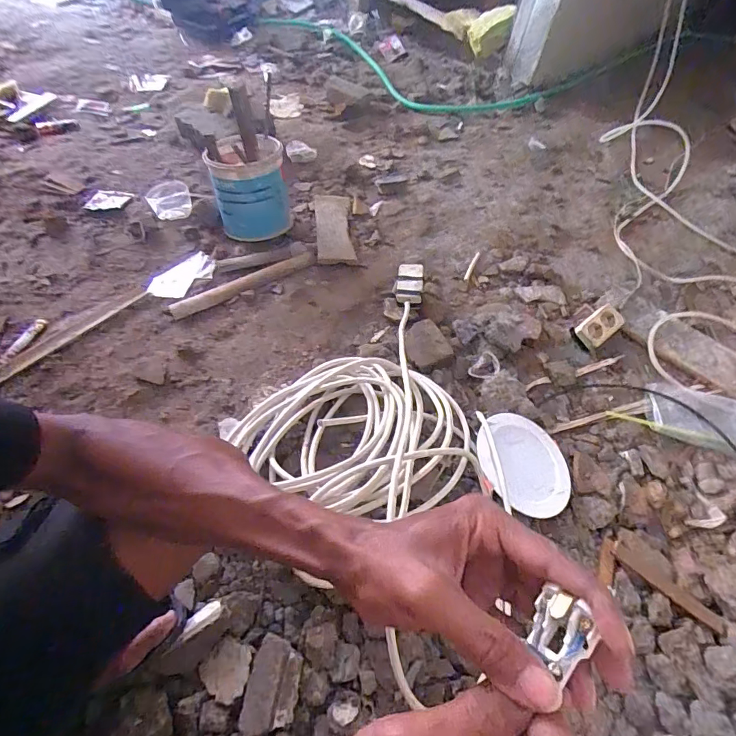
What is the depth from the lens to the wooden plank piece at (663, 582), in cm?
67.1
